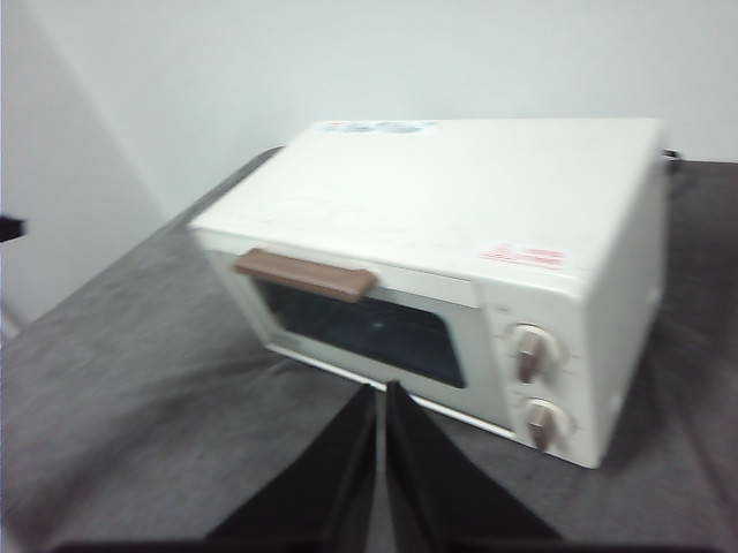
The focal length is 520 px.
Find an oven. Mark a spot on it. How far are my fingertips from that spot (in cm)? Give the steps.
Where the fingertips would meet: pixel (382, 399), depth ≈ 12.3 cm
Oven: pixel (447, 282), depth ≈ 33.8 cm
Forward = object depth − fingertip depth = 33.8 − 12.3 = 21.5 cm
Right of the fingertips ≈ 4.4 cm
Down from the fingertips ≈ -2.5 cm
Distance = √(forward² + right² + down²) = √(21.5² + 4.4² + (-2.5)²) = 22.1 cm
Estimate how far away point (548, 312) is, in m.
0.30
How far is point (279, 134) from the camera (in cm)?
108.7
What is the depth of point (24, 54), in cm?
128.0
